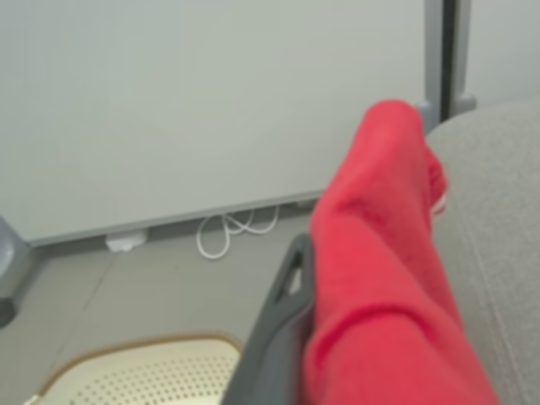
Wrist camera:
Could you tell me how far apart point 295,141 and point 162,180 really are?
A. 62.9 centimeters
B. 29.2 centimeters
B
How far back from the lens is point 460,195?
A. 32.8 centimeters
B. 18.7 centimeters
A
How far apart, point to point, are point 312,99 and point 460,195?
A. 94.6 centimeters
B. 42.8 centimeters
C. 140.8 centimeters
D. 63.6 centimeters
B
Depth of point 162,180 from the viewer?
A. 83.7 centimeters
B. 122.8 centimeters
A
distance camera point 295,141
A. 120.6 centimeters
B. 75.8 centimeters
B
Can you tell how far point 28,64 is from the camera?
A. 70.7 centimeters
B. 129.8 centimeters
A
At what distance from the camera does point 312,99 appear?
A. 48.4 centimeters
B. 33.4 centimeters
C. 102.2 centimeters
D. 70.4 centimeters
D
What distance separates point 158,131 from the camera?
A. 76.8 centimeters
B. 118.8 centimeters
A
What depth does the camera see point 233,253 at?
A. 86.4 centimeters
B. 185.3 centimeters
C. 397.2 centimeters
A
